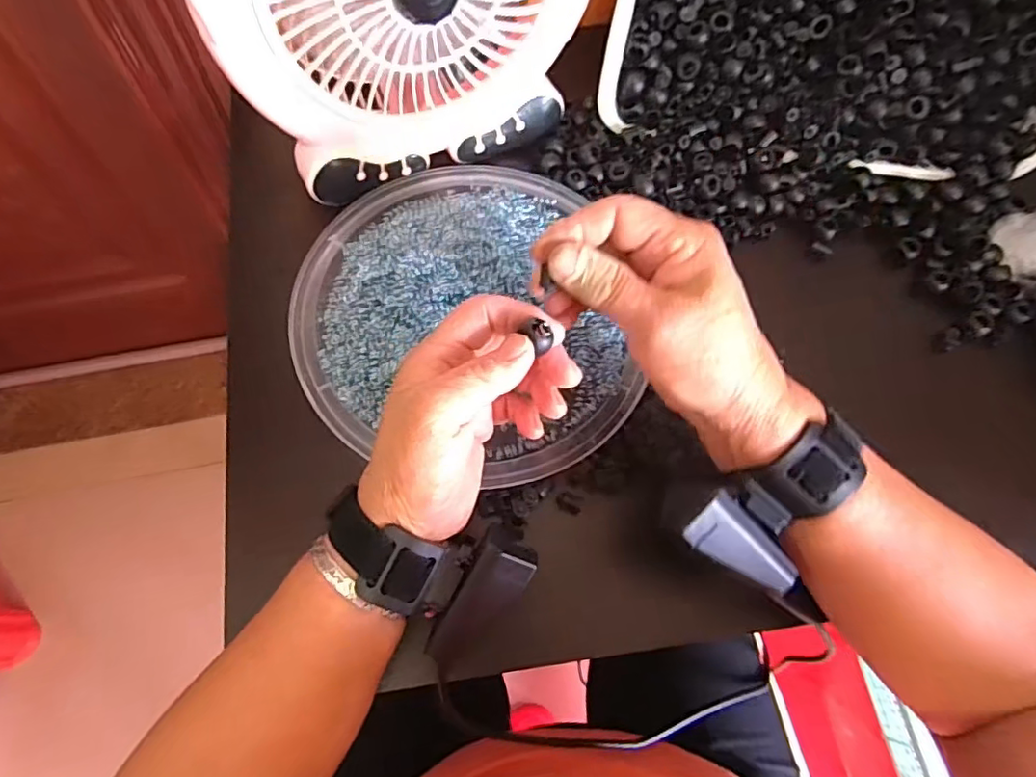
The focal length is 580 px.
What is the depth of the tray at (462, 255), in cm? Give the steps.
Edges: (294, 372), (641, 372)
Real size ~ 22.5 cm
Size in the image = 641 - 294 = 347 px
Distance from the camera = focal length * real size / size in the image = 580 * 22.5 / 347 = 37.6 cm
